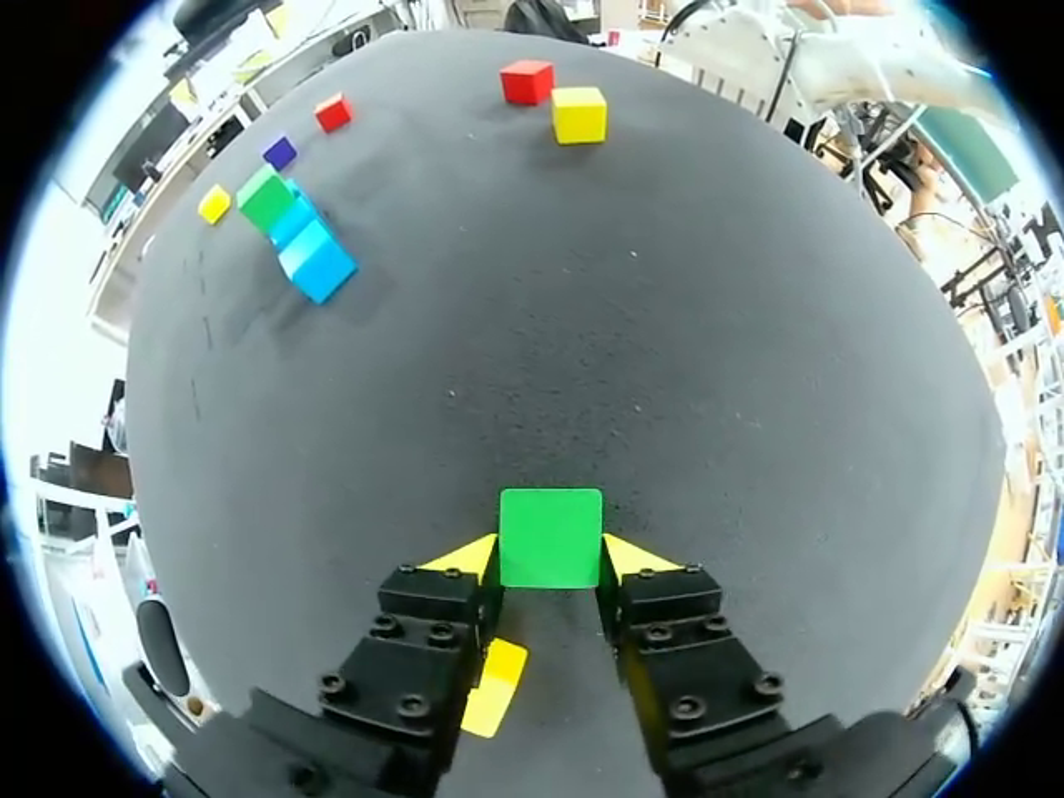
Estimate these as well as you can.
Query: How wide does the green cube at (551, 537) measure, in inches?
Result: around 1.1 in
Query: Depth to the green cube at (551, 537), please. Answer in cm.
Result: around 9.2 cm
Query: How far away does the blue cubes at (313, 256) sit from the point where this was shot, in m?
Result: around 0.134 m
